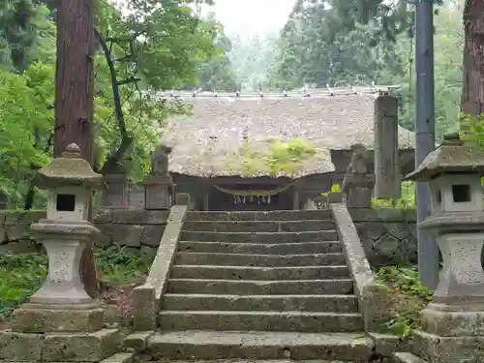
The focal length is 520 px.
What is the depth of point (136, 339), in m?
5.359
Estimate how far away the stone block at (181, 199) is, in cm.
872.7
